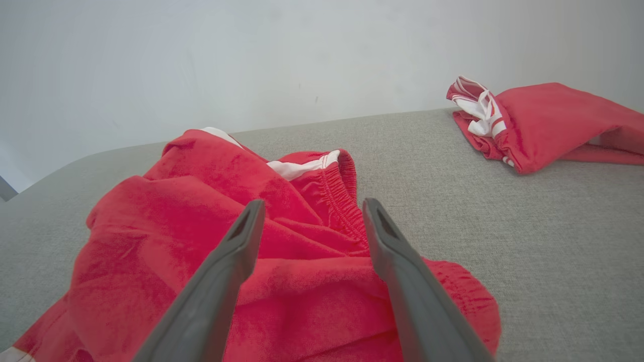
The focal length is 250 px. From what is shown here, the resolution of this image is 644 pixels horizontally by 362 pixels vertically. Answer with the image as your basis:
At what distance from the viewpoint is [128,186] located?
0.182m

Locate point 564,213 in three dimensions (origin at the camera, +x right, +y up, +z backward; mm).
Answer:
(185, -10, -182)

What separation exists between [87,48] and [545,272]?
3.006ft

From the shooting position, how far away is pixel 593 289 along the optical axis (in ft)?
0.450

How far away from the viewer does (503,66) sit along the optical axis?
485 mm

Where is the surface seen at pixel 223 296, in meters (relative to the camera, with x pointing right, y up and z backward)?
(-0.027, -0.026, -0.067)

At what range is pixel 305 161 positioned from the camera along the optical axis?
23.8 cm

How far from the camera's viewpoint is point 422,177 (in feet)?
0.782

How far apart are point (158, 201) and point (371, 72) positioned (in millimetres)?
496

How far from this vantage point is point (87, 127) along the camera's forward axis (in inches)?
27.11

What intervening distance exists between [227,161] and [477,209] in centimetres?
21.7

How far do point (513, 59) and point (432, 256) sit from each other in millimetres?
538

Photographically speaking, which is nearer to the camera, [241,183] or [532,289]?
[532,289]

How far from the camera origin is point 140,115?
647 millimetres

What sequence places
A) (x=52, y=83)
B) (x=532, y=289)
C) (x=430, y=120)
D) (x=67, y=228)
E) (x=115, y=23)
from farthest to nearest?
(x=52, y=83), (x=115, y=23), (x=430, y=120), (x=67, y=228), (x=532, y=289)

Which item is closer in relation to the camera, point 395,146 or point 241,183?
point 241,183

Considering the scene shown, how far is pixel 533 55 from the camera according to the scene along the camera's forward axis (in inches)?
18.37

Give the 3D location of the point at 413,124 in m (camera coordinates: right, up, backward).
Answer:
(0.128, 0.107, -0.345)

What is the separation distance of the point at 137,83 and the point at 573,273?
2.744 ft

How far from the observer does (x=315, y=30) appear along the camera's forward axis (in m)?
0.492

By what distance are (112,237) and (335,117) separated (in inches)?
20.25

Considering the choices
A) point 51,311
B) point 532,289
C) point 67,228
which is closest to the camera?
point 532,289

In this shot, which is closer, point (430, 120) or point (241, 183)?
point (241, 183)
